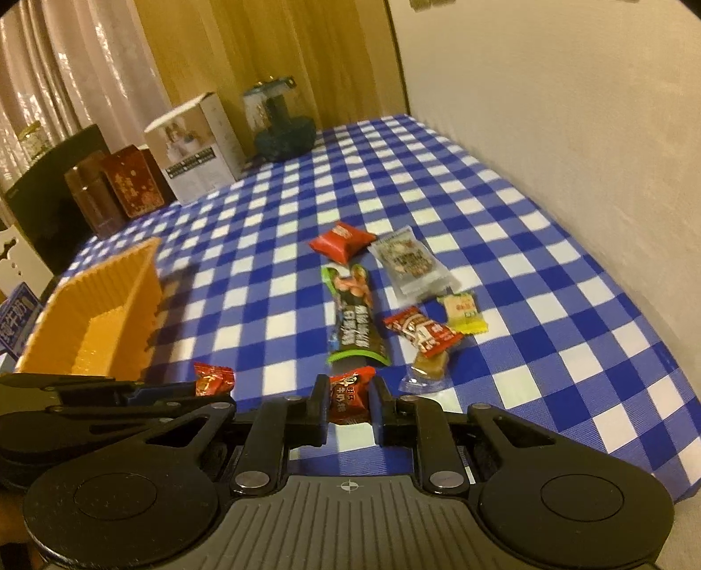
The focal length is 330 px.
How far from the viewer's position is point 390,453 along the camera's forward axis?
18.3 centimetres

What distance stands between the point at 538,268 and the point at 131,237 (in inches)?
27.21

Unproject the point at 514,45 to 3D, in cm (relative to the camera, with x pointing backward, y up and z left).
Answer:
(-25.2, 25.8, -17.4)

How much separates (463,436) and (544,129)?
328 millimetres

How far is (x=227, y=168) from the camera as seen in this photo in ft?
1.890

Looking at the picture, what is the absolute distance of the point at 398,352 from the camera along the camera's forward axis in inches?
9.41

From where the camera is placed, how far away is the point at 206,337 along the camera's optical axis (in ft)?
0.989

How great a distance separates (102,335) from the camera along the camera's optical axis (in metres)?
0.354

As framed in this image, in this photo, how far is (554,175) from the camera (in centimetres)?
28.7

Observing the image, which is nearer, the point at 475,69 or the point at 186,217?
the point at 475,69

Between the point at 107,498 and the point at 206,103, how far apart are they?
654mm

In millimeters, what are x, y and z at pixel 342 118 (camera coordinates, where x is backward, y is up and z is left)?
(-687, 377, 17)

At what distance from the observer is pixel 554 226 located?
11.71 inches

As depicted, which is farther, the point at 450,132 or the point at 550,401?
the point at 450,132

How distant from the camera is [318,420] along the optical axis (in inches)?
3.49

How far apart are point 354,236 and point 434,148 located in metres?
0.277

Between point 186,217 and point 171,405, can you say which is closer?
point 171,405
